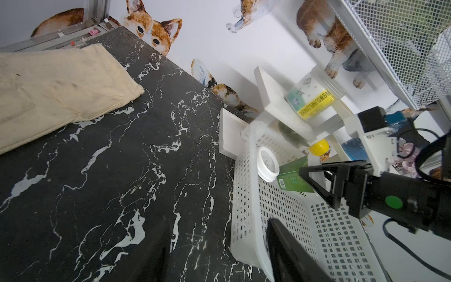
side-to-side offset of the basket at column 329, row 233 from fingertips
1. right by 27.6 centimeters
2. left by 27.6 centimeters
1. right by 27.6 centimeters
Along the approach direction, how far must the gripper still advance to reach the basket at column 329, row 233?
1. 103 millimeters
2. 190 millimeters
2. 190 millimeters
